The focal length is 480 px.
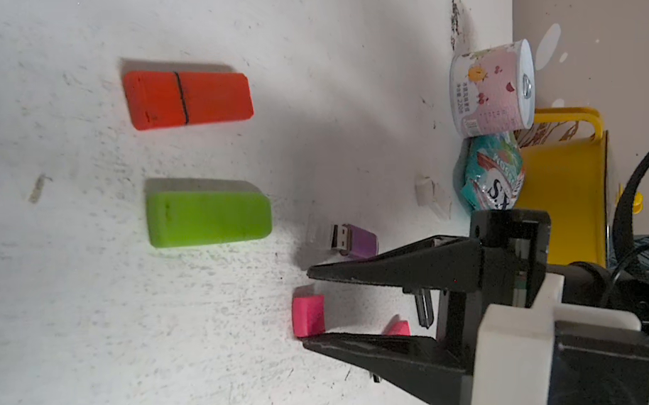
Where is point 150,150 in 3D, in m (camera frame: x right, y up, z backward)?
(-0.059, 0.015, -0.168)

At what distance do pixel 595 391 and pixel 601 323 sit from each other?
0.081ft

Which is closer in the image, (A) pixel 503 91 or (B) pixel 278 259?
(B) pixel 278 259

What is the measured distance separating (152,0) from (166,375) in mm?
121

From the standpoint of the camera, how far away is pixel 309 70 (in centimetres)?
25.8

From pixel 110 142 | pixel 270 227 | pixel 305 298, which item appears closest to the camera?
pixel 110 142

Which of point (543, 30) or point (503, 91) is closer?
point (503, 91)

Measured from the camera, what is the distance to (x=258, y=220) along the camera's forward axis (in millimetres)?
199

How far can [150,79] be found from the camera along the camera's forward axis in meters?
0.161

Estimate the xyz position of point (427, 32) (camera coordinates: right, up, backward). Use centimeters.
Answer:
(8.6, 12.8, -41.8)

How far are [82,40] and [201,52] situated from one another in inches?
1.93

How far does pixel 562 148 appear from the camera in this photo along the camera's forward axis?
0.605 metres

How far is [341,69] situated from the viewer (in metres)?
0.288

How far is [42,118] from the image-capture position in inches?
5.46

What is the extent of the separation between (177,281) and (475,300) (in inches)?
4.80

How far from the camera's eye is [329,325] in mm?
255

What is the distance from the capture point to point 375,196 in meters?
0.316

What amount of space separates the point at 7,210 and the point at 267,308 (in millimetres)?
111

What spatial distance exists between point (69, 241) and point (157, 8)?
83 mm

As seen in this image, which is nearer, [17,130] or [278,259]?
[17,130]

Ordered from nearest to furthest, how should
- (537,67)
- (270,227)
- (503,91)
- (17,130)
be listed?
(17,130) < (270,227) < (503,91) < (537,67)

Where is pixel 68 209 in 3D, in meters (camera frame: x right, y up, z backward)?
(-0.074, -0.003, -0.141)

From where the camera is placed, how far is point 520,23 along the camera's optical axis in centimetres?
80.5
